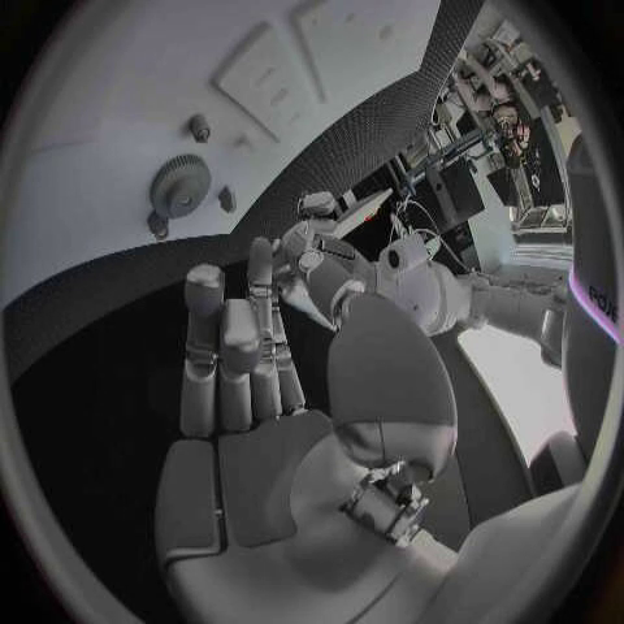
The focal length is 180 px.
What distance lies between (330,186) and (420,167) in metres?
0.844

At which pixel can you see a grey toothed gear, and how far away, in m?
[178, 186], 0.112 m

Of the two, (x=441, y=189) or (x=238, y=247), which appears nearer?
(x=238, y=247)

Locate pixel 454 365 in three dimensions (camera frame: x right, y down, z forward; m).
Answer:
(2.174, 0.643, 1.991)

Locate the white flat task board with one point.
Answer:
(105, 118)

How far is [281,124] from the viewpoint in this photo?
141mm

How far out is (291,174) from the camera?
0.878 ft

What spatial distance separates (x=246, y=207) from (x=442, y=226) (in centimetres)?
122.9

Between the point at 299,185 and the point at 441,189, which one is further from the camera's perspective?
the point at 441,189

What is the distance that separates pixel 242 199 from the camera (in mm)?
233

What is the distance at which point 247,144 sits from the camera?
145 mm

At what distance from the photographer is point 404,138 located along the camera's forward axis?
1.148ft

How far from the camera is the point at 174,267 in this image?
0.244 metres

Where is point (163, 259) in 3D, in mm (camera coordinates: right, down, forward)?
(-211, -61, 201)

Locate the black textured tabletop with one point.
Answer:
[78,390]

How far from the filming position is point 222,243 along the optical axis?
0.319 meters

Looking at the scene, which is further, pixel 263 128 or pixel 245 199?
pixel 245 199

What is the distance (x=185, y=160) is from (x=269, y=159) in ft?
0.381

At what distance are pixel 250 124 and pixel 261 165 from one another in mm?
71

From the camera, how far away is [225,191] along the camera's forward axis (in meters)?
0.182
